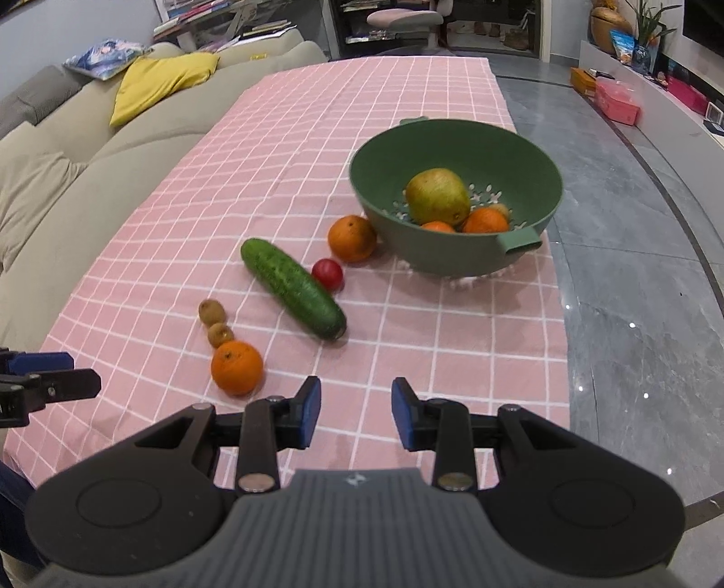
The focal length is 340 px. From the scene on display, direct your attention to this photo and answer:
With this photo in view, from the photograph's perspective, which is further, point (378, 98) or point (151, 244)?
point (378, 98)

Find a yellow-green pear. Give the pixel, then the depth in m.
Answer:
[437, 195], 0.293 m

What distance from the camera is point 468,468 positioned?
2.42 inches

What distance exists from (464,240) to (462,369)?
3.91 inches

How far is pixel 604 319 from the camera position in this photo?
67.6cm

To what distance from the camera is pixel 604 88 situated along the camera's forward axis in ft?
3.999

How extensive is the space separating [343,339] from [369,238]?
99 mm

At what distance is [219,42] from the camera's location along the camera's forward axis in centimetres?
124.5

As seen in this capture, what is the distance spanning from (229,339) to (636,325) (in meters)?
0.895

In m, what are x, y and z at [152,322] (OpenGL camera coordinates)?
(-0.233, -0.020, -0.335)

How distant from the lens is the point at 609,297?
70.4cm

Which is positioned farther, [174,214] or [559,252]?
[559,252]

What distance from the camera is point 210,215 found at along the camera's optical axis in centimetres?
42.8

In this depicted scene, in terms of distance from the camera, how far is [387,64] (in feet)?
2.435

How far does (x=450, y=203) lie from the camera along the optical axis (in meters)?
0.293

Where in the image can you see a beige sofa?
[81,149]

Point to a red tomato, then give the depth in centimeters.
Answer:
(327,273), 30.4 centimeters

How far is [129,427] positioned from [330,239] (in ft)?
0.903

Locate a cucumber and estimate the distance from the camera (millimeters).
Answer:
(293, 288), 280 millimeters

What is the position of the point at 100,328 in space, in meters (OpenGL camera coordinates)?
(-0.335, -0.030, -0.348)

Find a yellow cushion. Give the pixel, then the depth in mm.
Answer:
[158, 81], 950 mm

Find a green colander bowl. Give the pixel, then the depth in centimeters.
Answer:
(534, 153), 28.5 centimeters

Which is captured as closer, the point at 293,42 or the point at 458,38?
the point at 293,42
